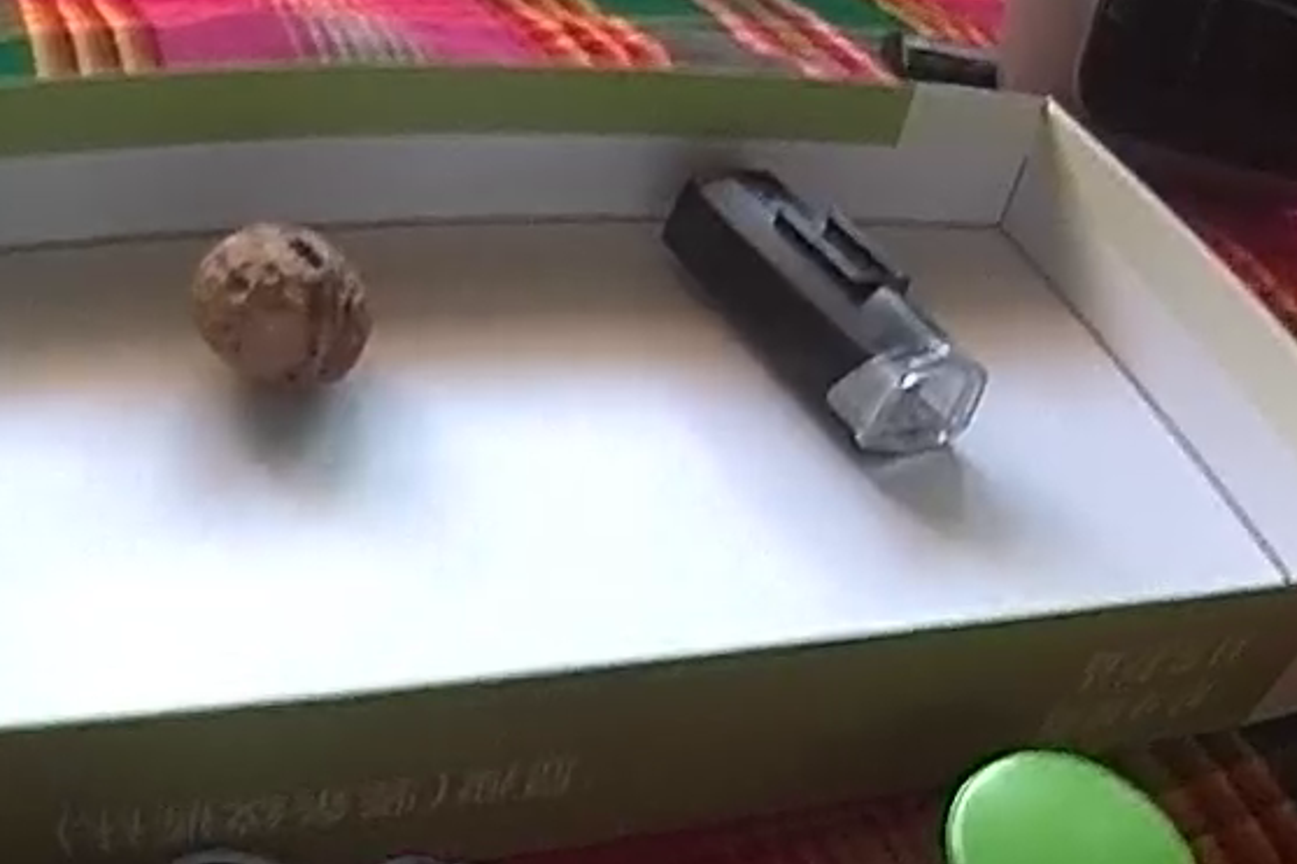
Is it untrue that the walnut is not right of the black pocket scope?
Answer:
no
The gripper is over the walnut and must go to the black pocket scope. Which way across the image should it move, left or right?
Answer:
right
